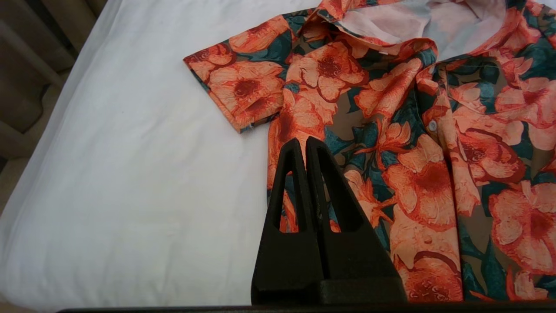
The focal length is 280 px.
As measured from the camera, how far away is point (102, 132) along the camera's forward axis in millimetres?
356

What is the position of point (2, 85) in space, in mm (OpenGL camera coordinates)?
(-1008, 275, -1024)

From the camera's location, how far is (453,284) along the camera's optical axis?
0.27 m

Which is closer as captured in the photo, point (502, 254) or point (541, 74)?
point (502, 254)

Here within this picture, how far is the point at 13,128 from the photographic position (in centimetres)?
108.0

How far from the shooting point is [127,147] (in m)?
0.35

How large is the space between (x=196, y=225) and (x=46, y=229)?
168 millimetres

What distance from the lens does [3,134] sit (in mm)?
1023

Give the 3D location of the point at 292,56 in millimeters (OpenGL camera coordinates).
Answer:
(20, 159, -430)

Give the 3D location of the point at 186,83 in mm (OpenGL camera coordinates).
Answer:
(-129, 107, -390)

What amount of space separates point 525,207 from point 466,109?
0.14 metres

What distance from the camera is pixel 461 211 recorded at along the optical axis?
0.937 ft

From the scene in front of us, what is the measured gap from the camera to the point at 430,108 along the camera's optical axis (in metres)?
0.34

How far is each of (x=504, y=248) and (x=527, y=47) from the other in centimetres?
31.3

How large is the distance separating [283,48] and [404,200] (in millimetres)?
279

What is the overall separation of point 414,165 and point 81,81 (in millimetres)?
453

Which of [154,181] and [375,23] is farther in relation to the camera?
[375,23]

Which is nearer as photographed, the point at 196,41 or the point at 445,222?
the point at 445,222

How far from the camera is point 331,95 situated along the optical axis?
15.16 inches

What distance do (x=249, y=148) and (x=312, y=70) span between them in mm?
146

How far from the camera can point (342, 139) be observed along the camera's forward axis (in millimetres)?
349
